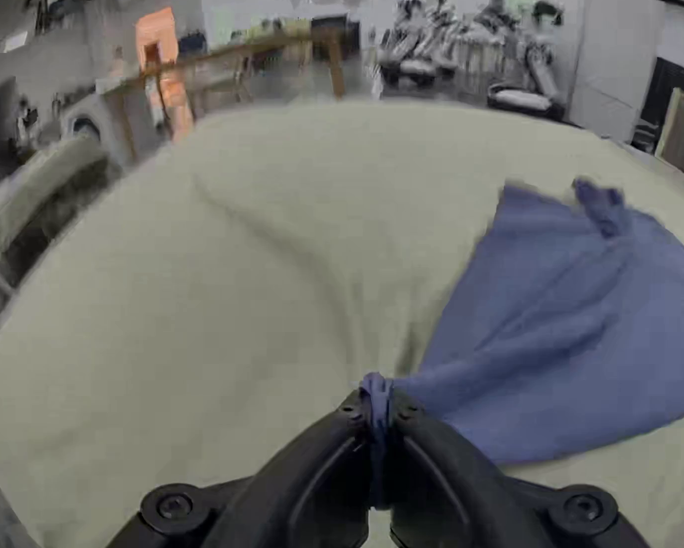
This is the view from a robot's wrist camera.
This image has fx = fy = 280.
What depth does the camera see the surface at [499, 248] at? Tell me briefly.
The camera sees the surface at [499, 248] at a depth of 253 mm.
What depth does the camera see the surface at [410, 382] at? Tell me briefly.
The camera sees the surface at [410, 382] at a depth of 158 mm.
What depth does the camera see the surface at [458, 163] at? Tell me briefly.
The camera sees the surface at [458, 163] at a depth of 416 mm.
